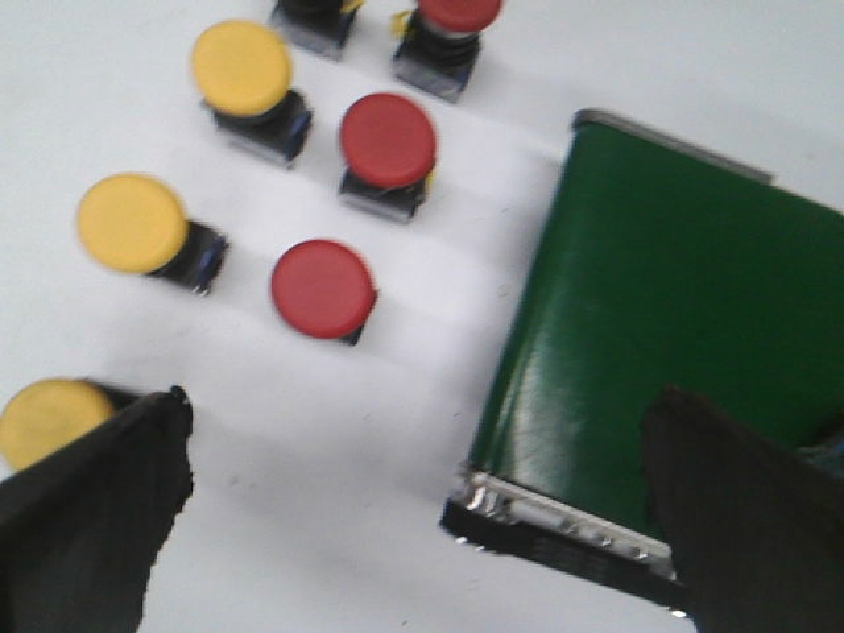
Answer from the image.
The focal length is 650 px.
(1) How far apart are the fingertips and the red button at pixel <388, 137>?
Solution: 0.162 meters.
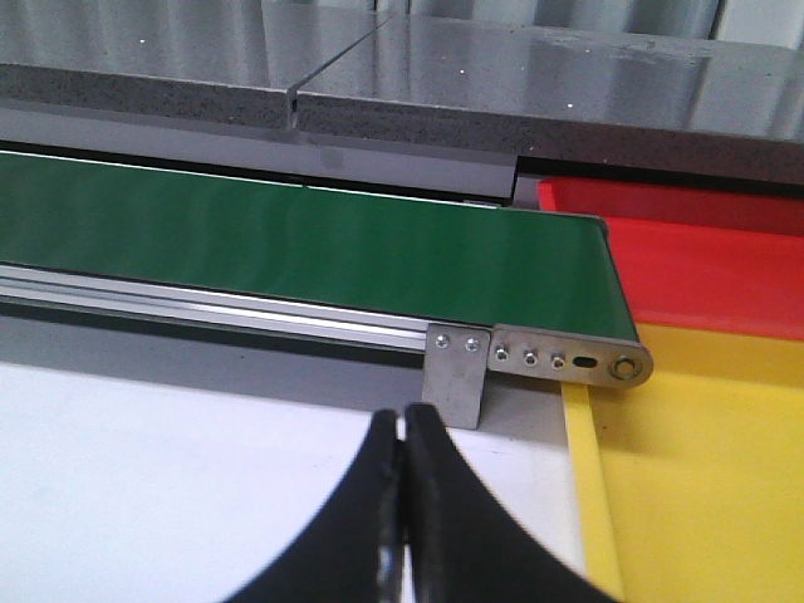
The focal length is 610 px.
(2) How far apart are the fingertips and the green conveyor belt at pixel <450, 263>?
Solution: 0.259 meters.
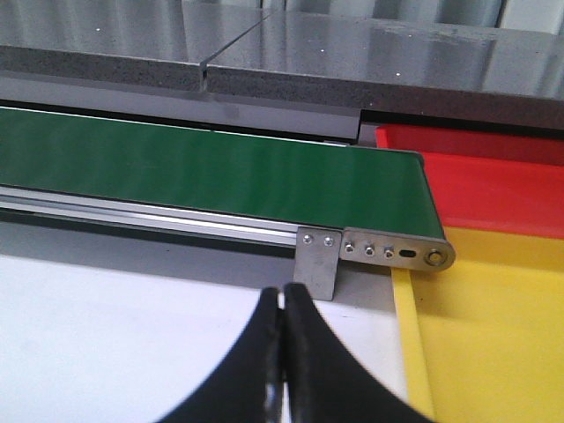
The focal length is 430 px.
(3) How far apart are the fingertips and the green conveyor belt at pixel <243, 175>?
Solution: 0.270 meters.
